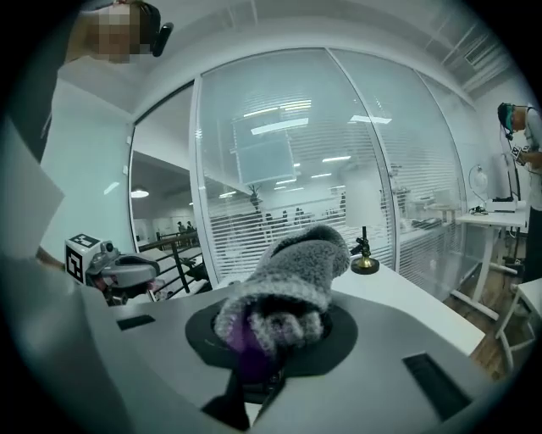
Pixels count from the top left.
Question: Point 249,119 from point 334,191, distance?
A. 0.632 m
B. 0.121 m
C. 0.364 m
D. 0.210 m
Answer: A

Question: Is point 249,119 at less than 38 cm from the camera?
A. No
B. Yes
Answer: A

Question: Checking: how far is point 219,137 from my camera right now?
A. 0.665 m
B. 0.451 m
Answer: A

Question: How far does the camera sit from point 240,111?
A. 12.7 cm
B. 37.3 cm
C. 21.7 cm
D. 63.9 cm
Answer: D

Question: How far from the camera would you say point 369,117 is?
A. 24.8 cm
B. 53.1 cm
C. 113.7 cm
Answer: B

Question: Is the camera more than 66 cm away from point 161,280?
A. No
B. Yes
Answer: B

